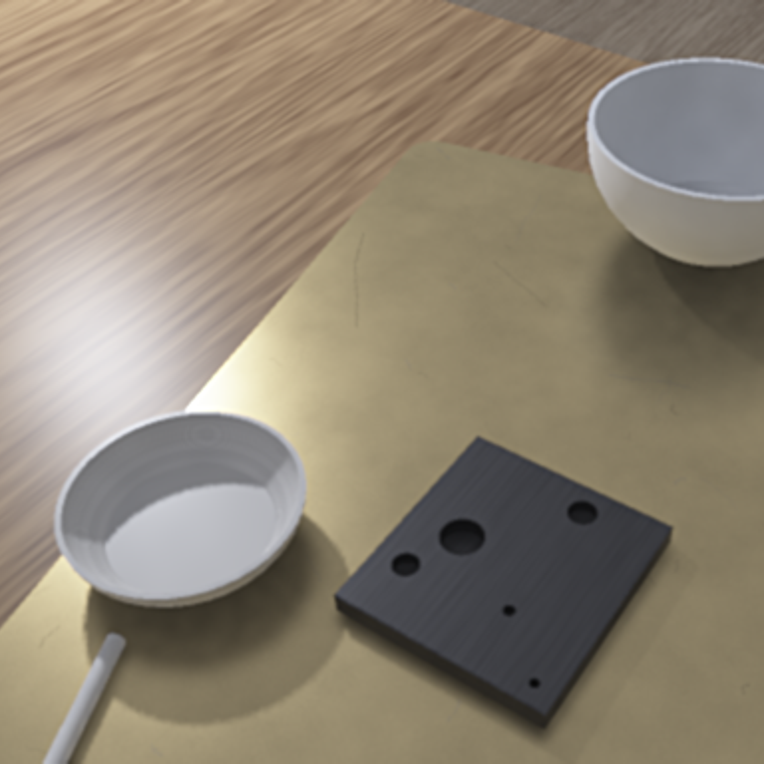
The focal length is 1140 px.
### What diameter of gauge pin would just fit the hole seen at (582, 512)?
approximately 1 cm

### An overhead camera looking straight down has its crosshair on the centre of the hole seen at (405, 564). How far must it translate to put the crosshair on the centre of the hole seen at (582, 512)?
approximately 7 cm

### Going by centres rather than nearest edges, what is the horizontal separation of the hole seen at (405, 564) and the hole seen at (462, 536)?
approximately 2 cm

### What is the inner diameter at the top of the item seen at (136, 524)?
approximately 8 cm

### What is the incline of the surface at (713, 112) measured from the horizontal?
approximately 70°

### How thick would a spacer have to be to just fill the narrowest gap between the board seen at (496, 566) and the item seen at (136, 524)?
approximately 2 cm

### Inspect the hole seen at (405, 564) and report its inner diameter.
approximately 1 cm

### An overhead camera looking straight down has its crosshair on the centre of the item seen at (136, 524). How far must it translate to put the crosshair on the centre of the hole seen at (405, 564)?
approximately 8 cm

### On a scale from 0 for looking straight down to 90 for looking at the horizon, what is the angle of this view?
approximately 47°

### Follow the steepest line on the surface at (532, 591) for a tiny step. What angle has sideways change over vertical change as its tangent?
approximately 90°

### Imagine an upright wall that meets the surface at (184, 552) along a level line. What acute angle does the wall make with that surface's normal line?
approximately 0°

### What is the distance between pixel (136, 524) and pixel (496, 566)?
approximately 13 cm

